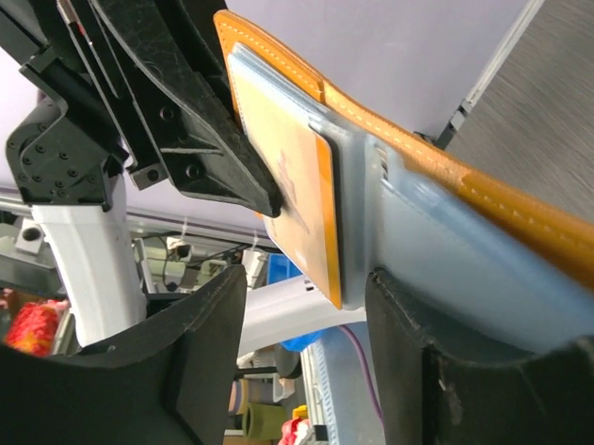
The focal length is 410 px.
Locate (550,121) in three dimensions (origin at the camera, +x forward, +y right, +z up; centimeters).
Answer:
(42.4, 27.1, 10.8)

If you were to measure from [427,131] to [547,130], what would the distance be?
268 millimetres

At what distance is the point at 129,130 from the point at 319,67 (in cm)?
44.4

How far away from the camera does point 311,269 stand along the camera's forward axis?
6.40 inches

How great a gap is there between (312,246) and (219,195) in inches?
2.29

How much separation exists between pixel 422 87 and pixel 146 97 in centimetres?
53.9

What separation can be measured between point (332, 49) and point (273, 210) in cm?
49.1

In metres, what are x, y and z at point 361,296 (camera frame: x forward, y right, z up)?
(0.147, 0.024, -0.027)

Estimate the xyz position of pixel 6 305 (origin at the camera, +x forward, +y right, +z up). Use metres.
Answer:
(3.737, -2.631, -0.751)

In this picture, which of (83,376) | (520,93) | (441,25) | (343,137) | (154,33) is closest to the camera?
(83,376)

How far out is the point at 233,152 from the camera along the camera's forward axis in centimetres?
15.5

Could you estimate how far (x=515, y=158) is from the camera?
18.20 inches

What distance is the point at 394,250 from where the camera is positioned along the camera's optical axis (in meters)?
0.113

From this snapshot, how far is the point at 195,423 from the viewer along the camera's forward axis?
8.3 centimetres

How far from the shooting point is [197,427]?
0.277 feet

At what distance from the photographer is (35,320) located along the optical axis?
3.501 metres

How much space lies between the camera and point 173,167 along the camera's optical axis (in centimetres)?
19.9

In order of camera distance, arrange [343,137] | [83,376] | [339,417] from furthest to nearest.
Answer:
[339,417]
[343,137]
[83,376]

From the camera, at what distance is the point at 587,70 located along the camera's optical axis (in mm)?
392

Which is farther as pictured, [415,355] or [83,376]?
[415,355]

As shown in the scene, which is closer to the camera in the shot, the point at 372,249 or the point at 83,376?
the point at 83,376

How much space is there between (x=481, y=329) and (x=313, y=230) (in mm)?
64

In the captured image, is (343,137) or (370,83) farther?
(370,83)
